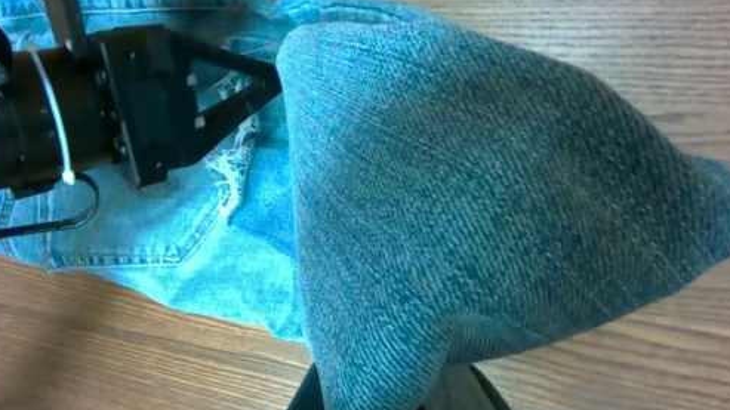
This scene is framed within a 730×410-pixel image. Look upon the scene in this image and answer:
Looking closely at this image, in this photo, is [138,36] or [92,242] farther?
[92,242]

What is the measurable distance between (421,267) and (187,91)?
193mm

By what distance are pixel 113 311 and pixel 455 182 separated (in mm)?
393

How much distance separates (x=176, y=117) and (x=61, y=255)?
20.4cm

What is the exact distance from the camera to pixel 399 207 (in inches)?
3.13

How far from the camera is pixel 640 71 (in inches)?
10.75

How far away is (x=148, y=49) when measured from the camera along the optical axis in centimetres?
20.5

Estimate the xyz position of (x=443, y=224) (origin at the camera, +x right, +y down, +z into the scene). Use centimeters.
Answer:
(1.3, 0.3, 7.7)

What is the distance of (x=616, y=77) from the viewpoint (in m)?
0.277

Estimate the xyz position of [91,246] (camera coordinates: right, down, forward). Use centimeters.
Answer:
(-20.3, 3.1, 35.0)

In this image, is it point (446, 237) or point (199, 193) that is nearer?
point (446, 237)

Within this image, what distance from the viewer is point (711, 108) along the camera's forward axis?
266 millimetres

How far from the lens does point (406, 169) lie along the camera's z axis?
3.20 inches

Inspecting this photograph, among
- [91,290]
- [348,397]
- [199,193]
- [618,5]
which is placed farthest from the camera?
[91,290]

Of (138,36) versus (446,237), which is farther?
(138,36)

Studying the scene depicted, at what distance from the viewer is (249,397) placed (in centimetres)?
36.3

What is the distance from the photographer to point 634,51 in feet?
0.896

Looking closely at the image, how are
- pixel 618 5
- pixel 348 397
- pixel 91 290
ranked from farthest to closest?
pixel 91 290 → pixel 618 5 → pixel 348 397

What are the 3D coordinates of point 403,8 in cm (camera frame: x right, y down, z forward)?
(2.4, -12.3, 30.2)

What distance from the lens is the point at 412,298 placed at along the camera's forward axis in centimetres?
7.4

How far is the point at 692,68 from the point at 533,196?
0.834 feet

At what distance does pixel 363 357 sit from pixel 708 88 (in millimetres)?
284

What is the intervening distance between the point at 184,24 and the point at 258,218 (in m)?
0.144
